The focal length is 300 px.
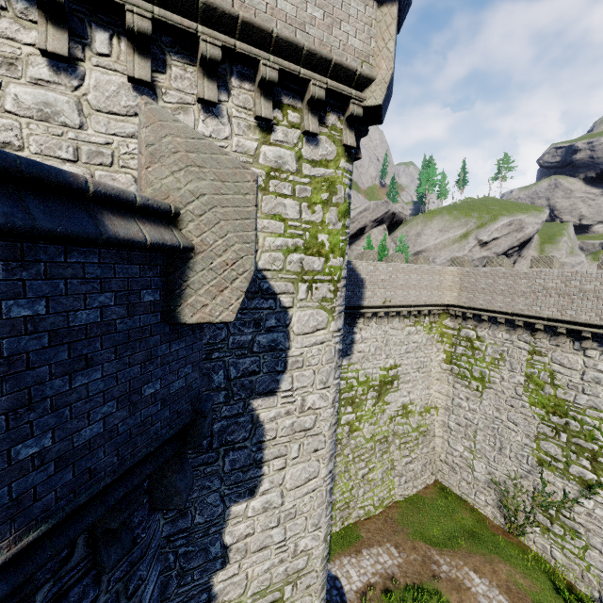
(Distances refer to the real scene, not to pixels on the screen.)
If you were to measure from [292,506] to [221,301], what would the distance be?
5.94 m

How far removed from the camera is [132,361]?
9.40 ft

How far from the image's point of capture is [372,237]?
61500 millimetres

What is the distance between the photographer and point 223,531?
20.4 feet

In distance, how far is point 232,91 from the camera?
17.3ft

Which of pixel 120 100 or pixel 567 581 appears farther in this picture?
pixel 567 581

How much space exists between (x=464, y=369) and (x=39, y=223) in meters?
23.4

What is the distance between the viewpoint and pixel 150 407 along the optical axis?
3.14 m

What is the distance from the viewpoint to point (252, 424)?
246 inches

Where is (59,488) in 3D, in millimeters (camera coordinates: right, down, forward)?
(-1833, 1419, 2287)

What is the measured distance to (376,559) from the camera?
15852 millimetres

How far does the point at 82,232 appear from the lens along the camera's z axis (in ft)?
6.87

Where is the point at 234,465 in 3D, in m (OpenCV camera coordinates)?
(-1.37, 3.35, 6.15)

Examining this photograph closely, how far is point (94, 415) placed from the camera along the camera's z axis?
2.52m

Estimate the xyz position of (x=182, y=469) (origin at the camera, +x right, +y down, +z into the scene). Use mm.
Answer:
(-1652, 2331, 4180)

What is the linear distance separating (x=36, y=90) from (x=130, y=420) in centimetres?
458

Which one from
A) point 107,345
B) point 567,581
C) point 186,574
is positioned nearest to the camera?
point 107,345

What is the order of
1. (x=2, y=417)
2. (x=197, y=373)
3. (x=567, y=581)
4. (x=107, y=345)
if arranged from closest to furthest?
1. (x=2, y=417)
2. (x=107, y=345)
3. (x=197, y=373)
4. (x=567, y=581)

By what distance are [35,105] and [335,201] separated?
5043 millimetres

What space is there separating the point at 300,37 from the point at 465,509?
2567 cm

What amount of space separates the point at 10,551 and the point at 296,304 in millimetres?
5032

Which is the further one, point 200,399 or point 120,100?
point 120,100

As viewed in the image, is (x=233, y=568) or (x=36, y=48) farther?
(x=233, y=568)
